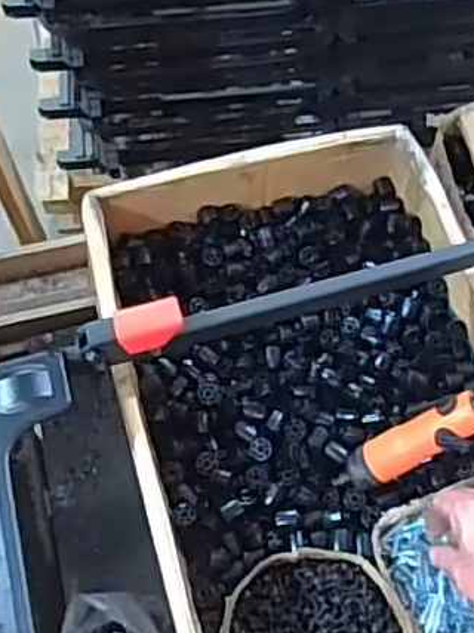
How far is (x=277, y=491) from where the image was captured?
786mm

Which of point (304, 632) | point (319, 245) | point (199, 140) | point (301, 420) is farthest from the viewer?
point (199, 140)

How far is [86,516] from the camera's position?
3.085ft

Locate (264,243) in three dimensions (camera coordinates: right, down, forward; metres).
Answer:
(0.029, -0.077, 0.880)

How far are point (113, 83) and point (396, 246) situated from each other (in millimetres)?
913

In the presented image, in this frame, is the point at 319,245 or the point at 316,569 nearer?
the point at 316,569

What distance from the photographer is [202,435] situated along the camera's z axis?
31.62 inches

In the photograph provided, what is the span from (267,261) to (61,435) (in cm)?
30.0

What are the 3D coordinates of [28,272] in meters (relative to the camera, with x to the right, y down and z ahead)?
(-0.258, -0.056, 1.051)

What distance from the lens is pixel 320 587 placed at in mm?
752

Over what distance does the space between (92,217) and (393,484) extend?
0.383m

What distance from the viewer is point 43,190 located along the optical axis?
1755 mm

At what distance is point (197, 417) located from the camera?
0.808 m

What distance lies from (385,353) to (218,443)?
19.0 centimetres

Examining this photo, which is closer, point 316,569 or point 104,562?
point 316,569

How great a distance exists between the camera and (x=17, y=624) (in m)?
0.590

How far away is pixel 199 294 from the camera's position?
865mm

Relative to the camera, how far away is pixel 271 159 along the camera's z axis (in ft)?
2.796

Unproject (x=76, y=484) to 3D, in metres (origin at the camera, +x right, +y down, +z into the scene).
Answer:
(-0.177, 0.185, 0.939)

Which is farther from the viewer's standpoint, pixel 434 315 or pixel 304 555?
pixel 434 315

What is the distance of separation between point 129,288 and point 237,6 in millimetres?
958

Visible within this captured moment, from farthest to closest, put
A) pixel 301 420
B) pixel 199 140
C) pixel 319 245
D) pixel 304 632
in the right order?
1. pixel 199 140
2. pixel 319 245
3. pixel 301 420
4. pixel 304 632

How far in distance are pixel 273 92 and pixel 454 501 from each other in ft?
4.097
